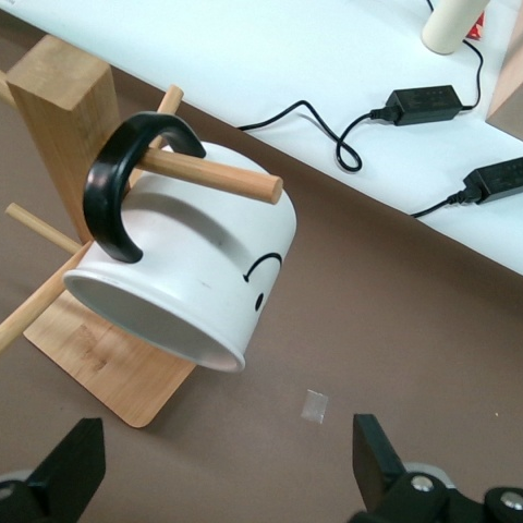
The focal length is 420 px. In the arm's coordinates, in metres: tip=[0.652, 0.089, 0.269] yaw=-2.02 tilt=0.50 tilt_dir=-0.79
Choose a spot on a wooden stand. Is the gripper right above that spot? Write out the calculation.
Wooden stand: at (61, 92)
Where the gripper would land: (200, 431)
Offset right in the image ≈ -0.063 m
Offset up in the image ≈ 0.103 m
Image right, in the arm's axes = (cos(yaw), sin(yaw)) = (cos(-2.02), sin(-2.02)) = (-0.434, -0.901)
Image up, in the arm's axes = (-sin(yaw), cos(yaw)) = (0.901, -0.434)
Move = offset right × image right + offset up × image up = -0.063 × (-0.434, -0.901) + 0.103 × (0.901, -0.434) = (0.120, 0.012) m
Target = tip + move = (0.652, 0.089) + (0.120, 0.012) = (0.772, 0.101) m
Length of the move = √(0.120² + 0.012²) = 0.121 m
Lined up (within 0.02 m)? 0.121 ≥ 0.02, so no
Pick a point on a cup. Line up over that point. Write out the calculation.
Cup: at (182, 264)
Where the gripper would land: (200, 431)
Offset right in the image ≈ -0.021 m
Offset up in the image ≈ 0.061 m
Image right, in the arm's axes = (cos(yaw), sin(yaw)) = (cos(-2.02), sin(-2.02)) = (-0.434, -0.901)
Image up, in the arm's axes = (-sin(yaw), cos(yaw)) = (0.901, -0.434)
Move = offset right × image right + offset up × image up = -0.021 × (-0.434, -0.901) + 0.061 × (0.901, -0.434) = (0.064, -0.008) m
Target = tip + move = (0.652, 0.089) + (0.064, -0.008) = (0.716, 0.081) m
Length of the move = √(0.064² + (-0.008)²) = 0.064 m
Already lined up (within 0.02 m)? 0.064 ≥ 0.02, so no
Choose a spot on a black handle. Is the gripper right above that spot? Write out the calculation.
Black handle: at (126, 146)
Where the gripper would land: (200, 431)
Offset right in the image ≈ -0.041 m
Offset up in the image ≈ 0.089 m
Image right, in the arm's axes = (cos(yaw), sin(yaw)) = (cos(-2.02), sin(-2.02)) = (-0.434, -0.901)
Image up, in the arm's axes = (-sin(yaw), cos(yaw)) = (0.901, -0.434)
Move = offset right × image right + offset up × image up = -0.041 × (-0.434, -0.901) + 0.089 × (0.901, -0.434) = (0.098, -0.002) m
Target = tip + move = (0.652, 0.089) + (0.098, -0.002) = (0.750, 0.087) m
Length of the move = √(0.098² + (-0.002)²) = 0.098 m
Lined up (within 0.02 m)? 0.098 ≥ 0.02, so no
